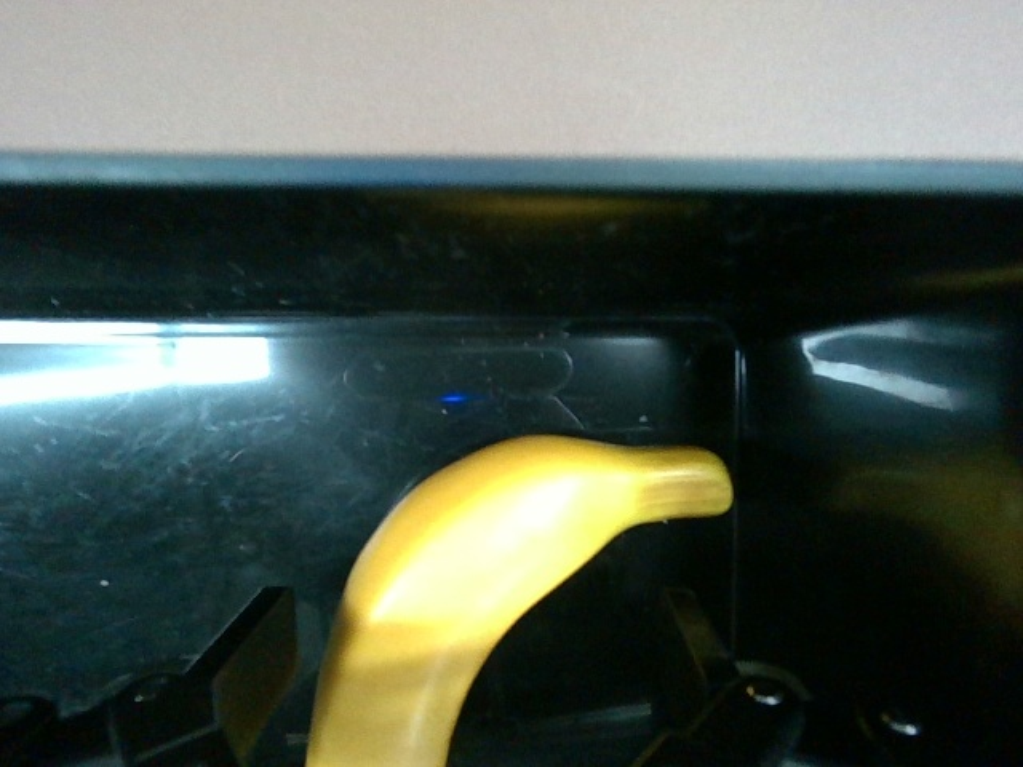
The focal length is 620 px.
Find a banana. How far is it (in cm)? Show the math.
Pixel: (485, 539)
Opposite edges: (310, 733), (627, 447)
Span in the image = √((627 - 310)² + (733 - 447)²) = 427 px
Physical span ≈ 9.4 cm
Distance = focal length · physical span / span in the image = 620 · 9.4 / 427 = 13.6 cm
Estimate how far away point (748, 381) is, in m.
0.170
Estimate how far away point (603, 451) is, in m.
0.149
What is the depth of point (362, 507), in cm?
16.8
